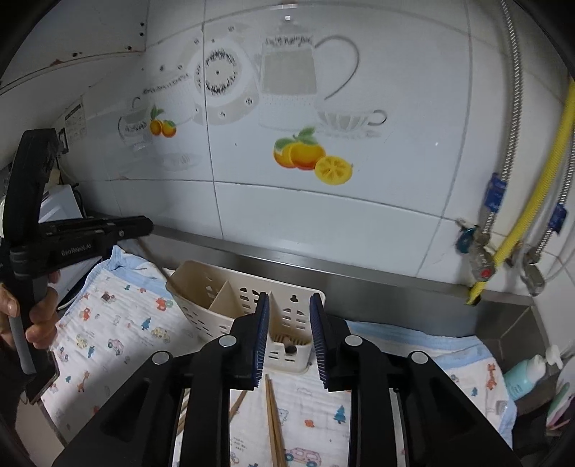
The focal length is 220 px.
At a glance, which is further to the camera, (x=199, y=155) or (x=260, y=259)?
(x=260, y=259)

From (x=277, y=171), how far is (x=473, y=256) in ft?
0.93

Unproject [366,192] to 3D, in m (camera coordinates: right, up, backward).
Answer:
(0.100, 0.065, -0.260)

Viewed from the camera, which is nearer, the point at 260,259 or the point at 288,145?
the point at 288,145

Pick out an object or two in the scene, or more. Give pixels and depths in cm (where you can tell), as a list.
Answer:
- holder (215, 308)
- printed cloth (119, 316): 35.3 cm

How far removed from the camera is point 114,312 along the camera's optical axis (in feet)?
1.18

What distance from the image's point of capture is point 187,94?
0.24m

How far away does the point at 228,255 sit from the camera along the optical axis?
36.4 centimetres

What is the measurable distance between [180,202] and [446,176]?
41.7cm

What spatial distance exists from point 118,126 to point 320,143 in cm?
39.7

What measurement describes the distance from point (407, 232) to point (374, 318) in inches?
6.46

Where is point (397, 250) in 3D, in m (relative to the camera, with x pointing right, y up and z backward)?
(0.161, -0.009, -0.293)

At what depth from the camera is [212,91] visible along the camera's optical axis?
0.754 feet

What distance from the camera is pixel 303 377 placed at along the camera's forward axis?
0.967ft

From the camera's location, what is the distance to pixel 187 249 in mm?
386

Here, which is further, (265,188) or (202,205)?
(202,205)

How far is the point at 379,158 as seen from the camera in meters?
0.23

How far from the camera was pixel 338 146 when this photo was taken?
23.7 cm
